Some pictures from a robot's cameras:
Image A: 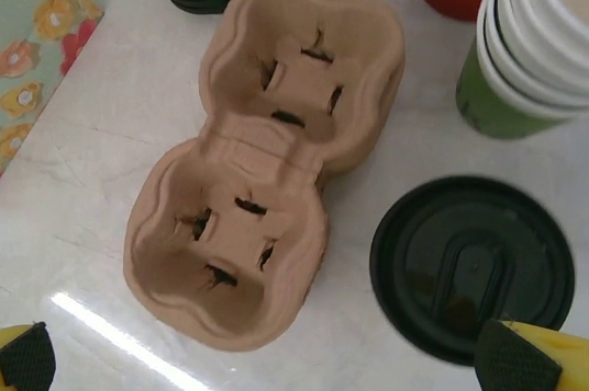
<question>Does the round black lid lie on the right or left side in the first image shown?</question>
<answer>right</answer>
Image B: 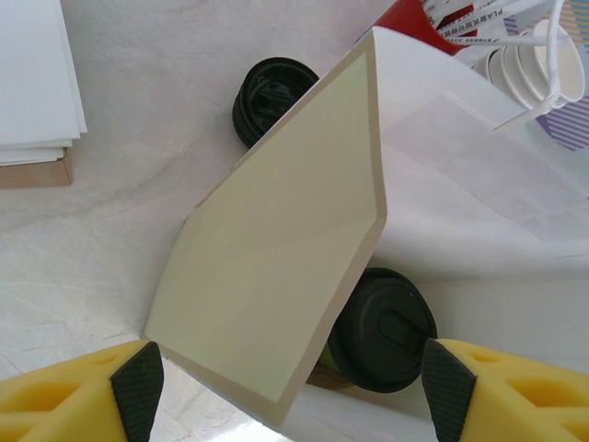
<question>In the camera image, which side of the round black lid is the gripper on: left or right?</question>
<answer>left</answer>
